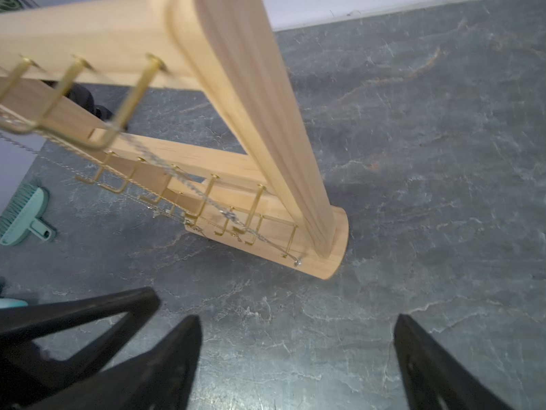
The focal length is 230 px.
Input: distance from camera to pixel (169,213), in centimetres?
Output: About 28.8 cm from the camera.
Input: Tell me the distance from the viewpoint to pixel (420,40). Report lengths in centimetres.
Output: Looks like 35.5 cm.
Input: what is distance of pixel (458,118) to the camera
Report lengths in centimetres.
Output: Pixel (458,118) sits about 29.2 cm away.
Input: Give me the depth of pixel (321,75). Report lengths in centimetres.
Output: 40.0 cm or so.
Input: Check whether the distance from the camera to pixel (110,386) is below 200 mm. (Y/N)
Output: Y
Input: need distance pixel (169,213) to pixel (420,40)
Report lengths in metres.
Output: Straight line: 0.461 m.
